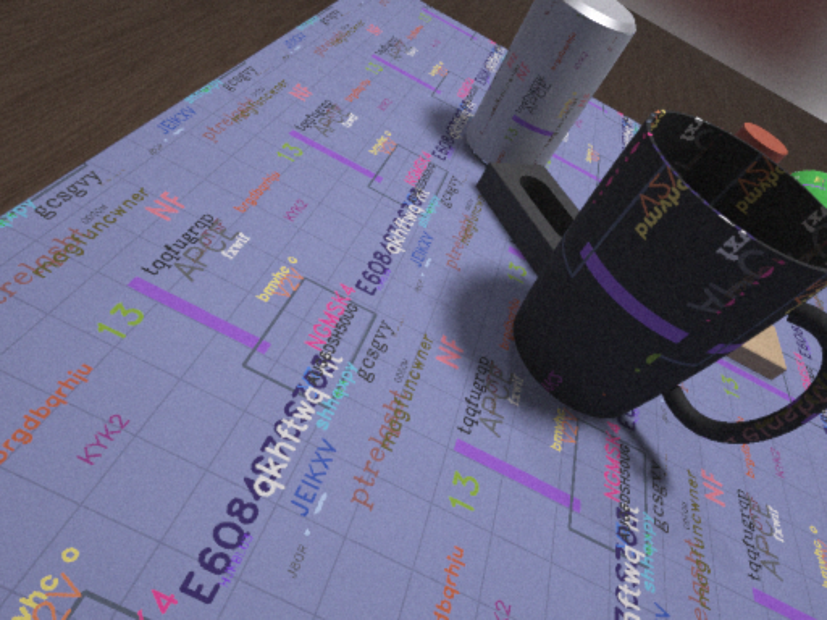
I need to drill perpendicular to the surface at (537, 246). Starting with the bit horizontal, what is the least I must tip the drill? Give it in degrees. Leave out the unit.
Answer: 1
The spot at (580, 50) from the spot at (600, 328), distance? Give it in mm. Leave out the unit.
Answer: 194
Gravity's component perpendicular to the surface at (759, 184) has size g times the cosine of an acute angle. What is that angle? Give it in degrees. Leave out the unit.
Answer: 90
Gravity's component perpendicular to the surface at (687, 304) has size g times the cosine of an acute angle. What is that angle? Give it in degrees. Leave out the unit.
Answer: 88
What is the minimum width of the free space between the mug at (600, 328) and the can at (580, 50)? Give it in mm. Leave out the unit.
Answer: 106
